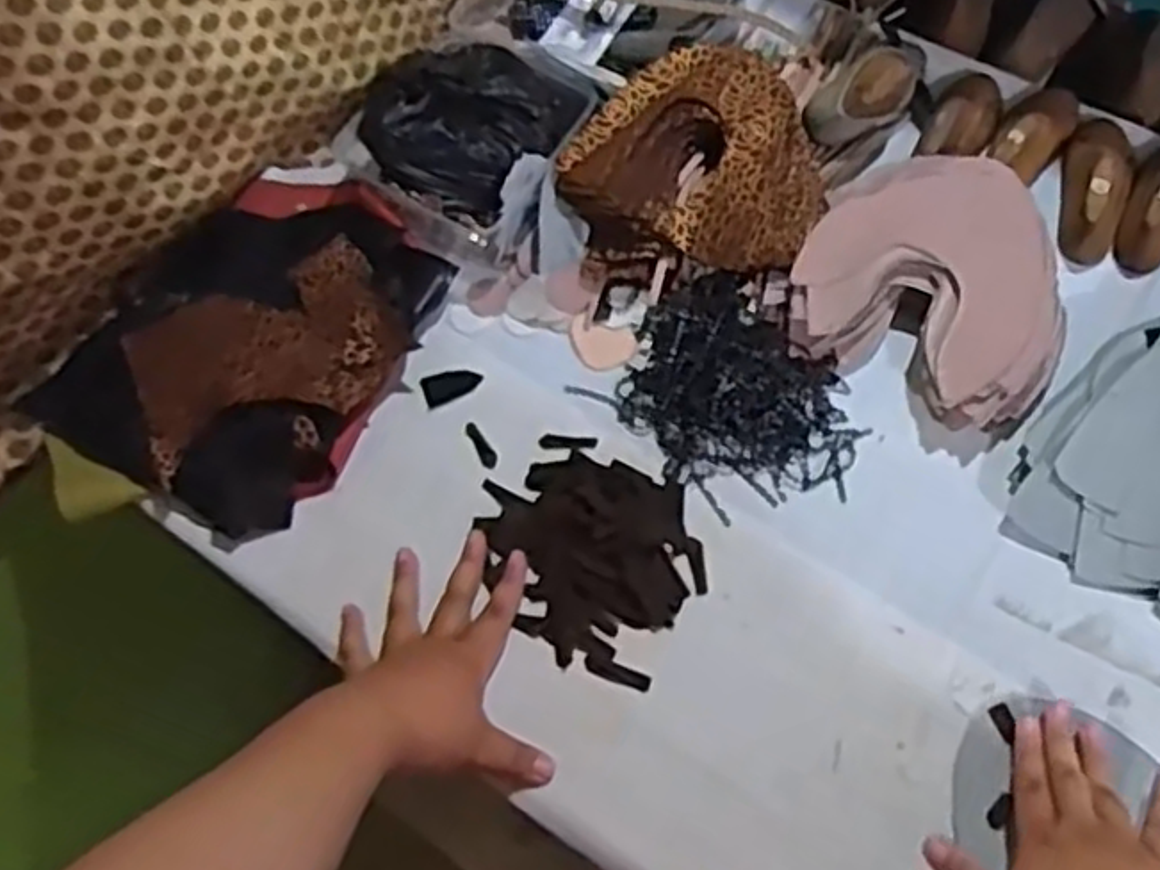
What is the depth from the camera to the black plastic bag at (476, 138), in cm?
80.9
